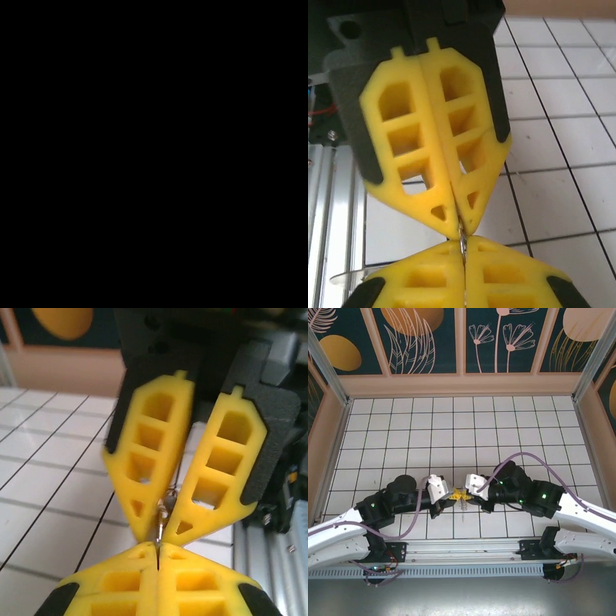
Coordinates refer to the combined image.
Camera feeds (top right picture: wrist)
Estimate, in the real 3D scene, the distance from the spot at (524, 280) to the spot at (543, 176). (Unit: cm) A rough figure will do. Don't use digits.
Answer:
thirty-three centimetres
Q: distance between the spot at (527, 53) and the spot at (543, 39), in cm? A rough figure will do. Don't use digits.
Answer:
seven centimetres
Ranking the spot at (543, 39) and the spot at (398, 244) by distance from the camera, which comes out farther?
Answer:
the spot at (543, 39)
